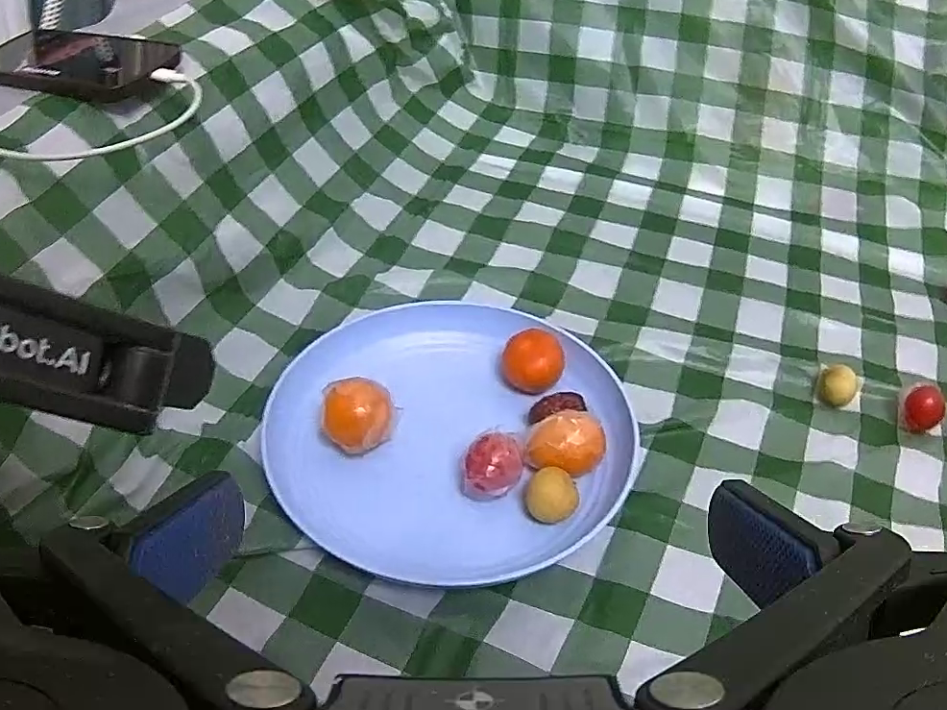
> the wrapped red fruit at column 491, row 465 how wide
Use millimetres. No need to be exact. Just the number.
31
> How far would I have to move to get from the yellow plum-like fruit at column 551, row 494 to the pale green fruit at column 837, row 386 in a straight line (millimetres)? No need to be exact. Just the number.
202
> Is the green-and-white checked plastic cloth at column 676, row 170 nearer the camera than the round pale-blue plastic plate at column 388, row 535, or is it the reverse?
round pale-blue plastic plate
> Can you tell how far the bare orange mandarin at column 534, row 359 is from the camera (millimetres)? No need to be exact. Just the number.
409
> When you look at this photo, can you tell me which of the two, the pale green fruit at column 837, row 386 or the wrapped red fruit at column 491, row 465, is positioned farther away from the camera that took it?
pale green fruit
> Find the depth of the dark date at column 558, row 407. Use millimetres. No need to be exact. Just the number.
387
